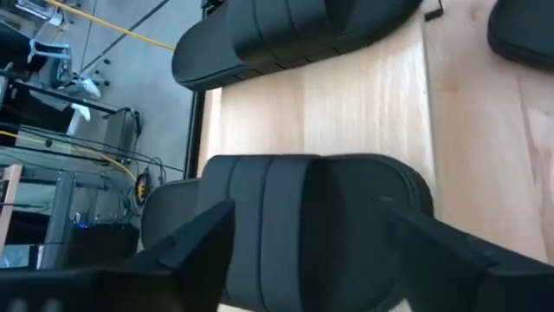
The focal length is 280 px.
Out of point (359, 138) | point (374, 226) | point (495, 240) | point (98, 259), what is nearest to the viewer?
point (374, 226)

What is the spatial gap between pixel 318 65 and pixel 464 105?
166 mm

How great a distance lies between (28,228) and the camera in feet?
7.246

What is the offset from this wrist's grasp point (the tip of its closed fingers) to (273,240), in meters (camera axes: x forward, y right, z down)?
(0.040, -0.013, 0.024)

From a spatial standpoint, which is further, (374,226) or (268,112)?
(268,112)

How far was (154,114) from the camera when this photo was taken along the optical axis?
2495 mm

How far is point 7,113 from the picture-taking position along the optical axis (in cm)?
212.8

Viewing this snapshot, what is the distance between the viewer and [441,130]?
29.0 centimetres

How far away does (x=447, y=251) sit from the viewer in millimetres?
67

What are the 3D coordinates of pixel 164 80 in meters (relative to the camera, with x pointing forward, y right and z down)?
(2.520, -1.034, -0.709)

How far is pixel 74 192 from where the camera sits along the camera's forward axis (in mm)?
2373

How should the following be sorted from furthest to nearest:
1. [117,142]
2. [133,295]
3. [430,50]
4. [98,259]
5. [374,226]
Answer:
[117,142] → [98,259] → [430,50] → [374,226] → [133,295]

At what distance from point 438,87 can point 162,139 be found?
2333 millimetres

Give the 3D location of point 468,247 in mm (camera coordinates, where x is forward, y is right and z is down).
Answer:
(67, 46, 21)

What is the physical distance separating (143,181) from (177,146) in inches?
20.20

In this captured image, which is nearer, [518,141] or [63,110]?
[518,141]

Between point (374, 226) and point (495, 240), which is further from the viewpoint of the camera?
point (495, 240)

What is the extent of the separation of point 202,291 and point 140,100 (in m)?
3.028

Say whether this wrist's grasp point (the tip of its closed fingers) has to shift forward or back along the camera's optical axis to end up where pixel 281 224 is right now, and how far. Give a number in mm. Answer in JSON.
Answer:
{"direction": "forward", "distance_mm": 39}

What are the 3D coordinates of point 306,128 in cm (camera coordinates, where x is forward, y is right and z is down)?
(22.4, 2.2, -2.4)

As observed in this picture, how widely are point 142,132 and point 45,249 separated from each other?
1.158m

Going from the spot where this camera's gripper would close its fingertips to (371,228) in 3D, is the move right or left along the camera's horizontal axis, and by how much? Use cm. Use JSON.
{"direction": "right", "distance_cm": 4.0}

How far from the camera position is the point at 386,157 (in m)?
0.155

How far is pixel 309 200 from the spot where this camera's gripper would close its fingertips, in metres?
0.041

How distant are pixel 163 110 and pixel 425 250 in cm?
260.1

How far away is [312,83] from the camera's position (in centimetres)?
22.8

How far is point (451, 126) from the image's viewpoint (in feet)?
0.934
